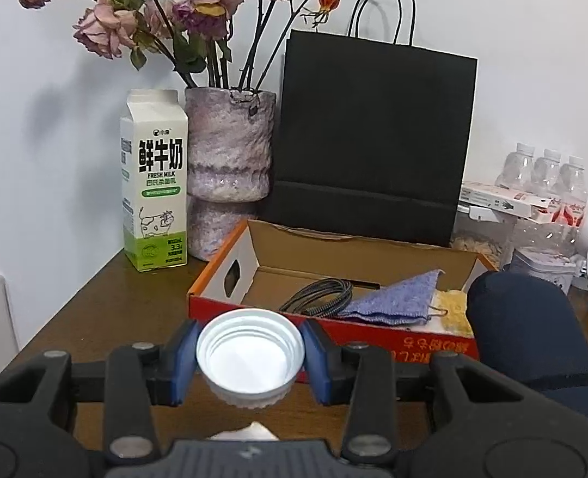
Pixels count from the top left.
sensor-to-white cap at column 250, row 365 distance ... 133 millimeters
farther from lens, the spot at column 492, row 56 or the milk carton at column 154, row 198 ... The spot at column 492, row 56
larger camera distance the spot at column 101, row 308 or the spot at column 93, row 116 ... The spot at column 93, row 116
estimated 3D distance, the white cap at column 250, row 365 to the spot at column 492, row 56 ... 653 millimeters
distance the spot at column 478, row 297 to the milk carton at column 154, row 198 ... 410 millimeters
